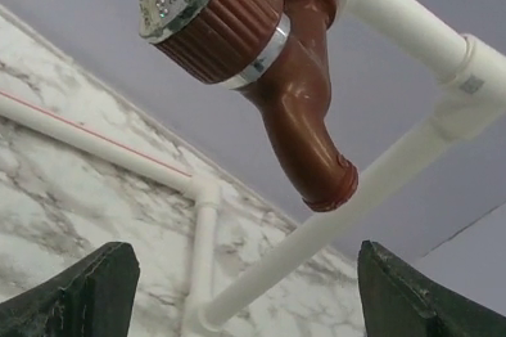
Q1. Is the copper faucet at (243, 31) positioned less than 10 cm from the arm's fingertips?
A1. yes

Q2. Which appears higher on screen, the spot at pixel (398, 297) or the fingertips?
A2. the fingertips

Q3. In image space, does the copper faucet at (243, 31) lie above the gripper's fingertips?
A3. yes

